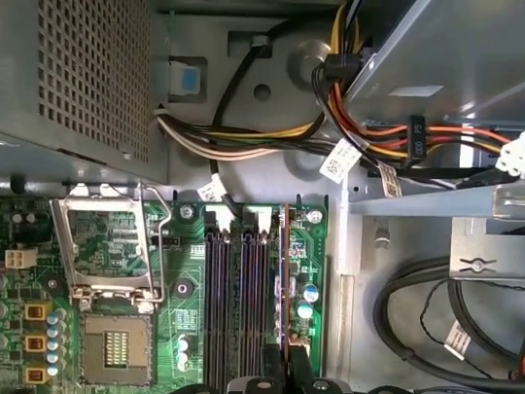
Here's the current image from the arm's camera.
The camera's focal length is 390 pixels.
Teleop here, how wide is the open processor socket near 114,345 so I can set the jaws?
41 mm

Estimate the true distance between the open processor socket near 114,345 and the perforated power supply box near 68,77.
161 mm

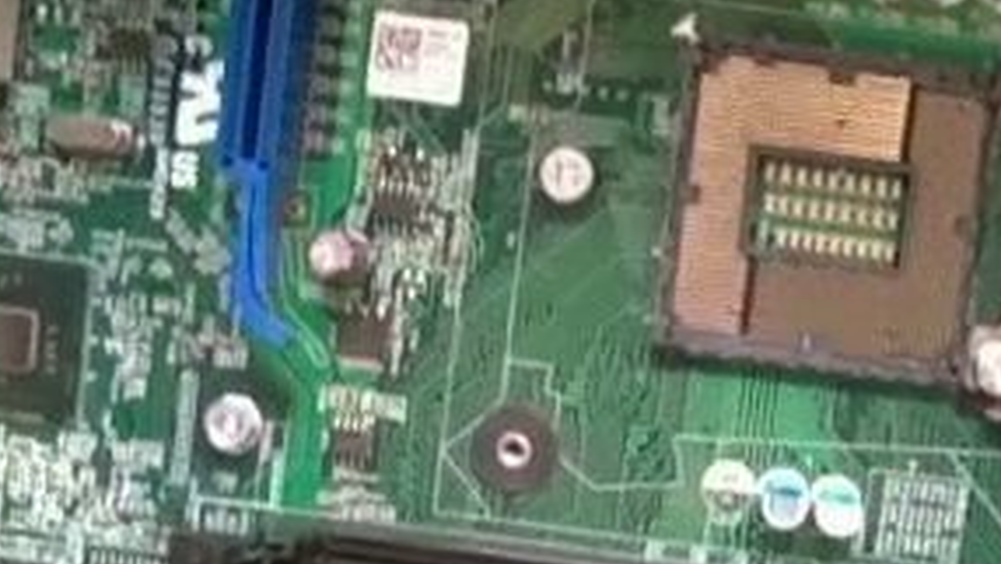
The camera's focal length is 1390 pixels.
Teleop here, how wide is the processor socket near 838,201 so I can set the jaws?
40 mm

